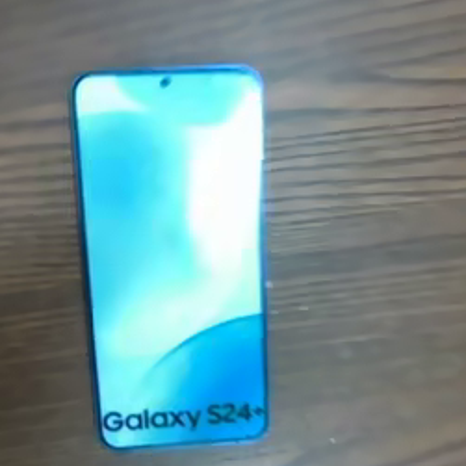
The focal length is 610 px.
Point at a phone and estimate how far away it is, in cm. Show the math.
Position in the image: (168, 123)
Opposite edges: (165, 69), (182, 444)
Span in pixels = √((182 - 165)² + (444 - 69)²) = 375 px
Actual span ≈ 15.6 cm
Depth = focal length × actual span / span in pixels = 610 × 15.6 / 375 = 25.4 cm
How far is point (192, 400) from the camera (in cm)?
26.1
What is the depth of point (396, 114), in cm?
25.8
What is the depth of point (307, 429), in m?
0.279
